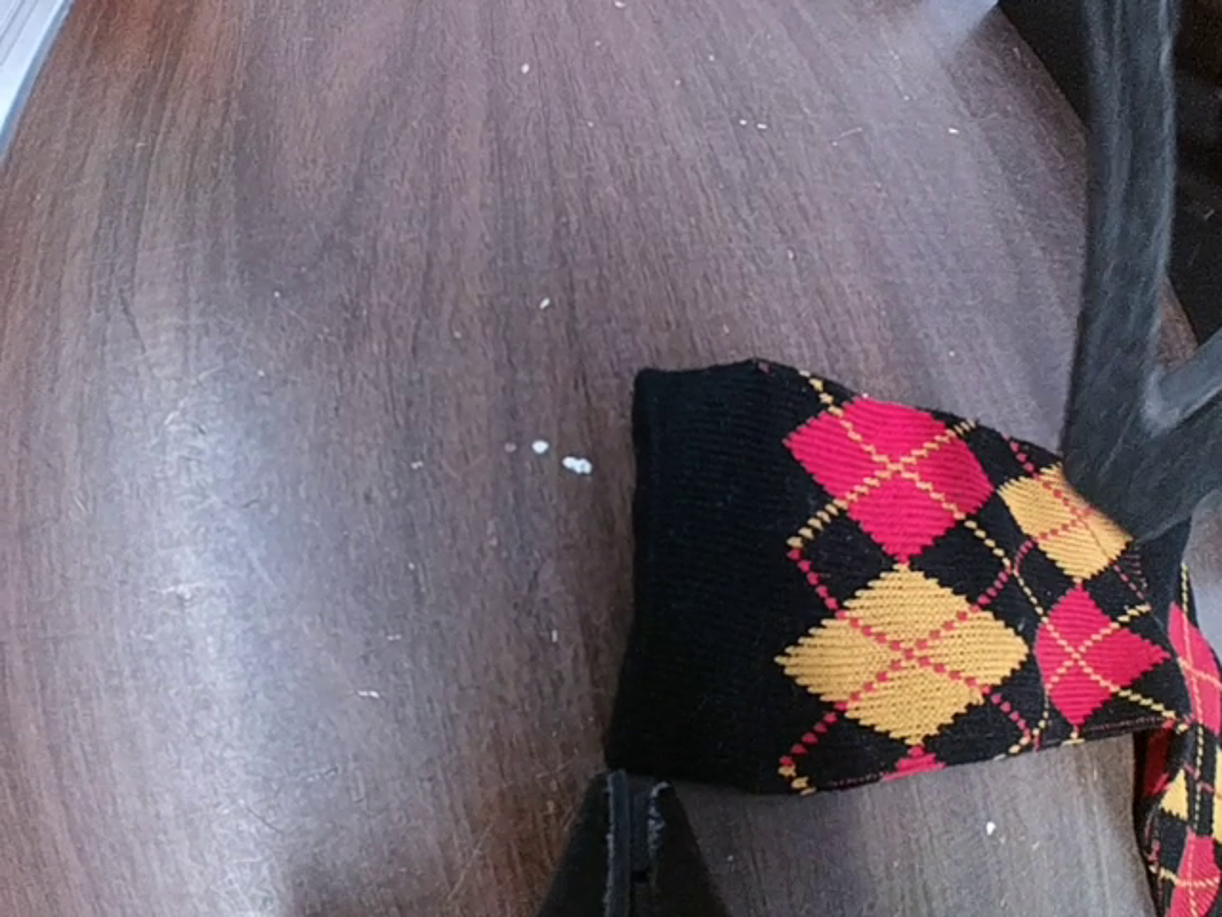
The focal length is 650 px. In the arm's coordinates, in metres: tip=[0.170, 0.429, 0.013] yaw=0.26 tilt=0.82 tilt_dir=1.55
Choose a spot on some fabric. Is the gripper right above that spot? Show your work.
Fabric: at (884, 593)
Going straight down, the gripper lands at: (623, 797)
Gap right in the picture ≈ 0.050 m
Gap up in the picture ≈ 0.033 m
Picture right, in the arm's axes = (cos(yaw), sin(yaw)) = (cos(0.26), sin(0.26)) = (0.966, 0.257)
Picture up, in the arm's axes = (-sin(yaw), cos(yaw)) = (-0.257, 0.966)
Move = gap right × picture right + gap up × picture up = 0.050 × (0.966, 0.257) + 0.033 × (-0.257, 0.966) = (0.040, 0.045) m
Target = tip + move = (0.170, 0.429) + (0.040, 0.045) = (0.210, 0.474) m
Length of the move = √(0.040² + 0.045²) = 0.060 m
Lined up (within 0.02 m)? 0.060 ≥ 0.02, so no
